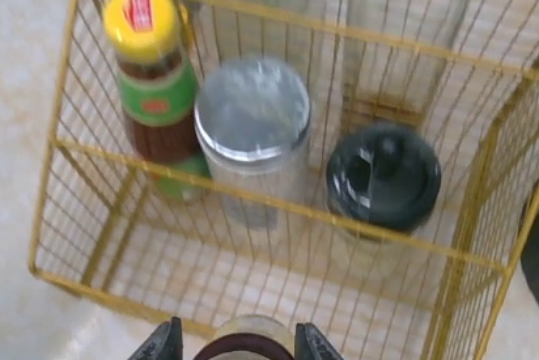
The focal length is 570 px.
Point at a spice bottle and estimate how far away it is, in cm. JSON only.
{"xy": [156, 80], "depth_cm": 27.0}
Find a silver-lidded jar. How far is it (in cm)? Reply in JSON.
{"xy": [253, 113], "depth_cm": 27.5}
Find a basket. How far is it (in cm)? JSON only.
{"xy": [145, 254], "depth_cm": 45.5}
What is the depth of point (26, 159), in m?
0.487
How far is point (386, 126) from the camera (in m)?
0.311
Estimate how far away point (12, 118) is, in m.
0.498
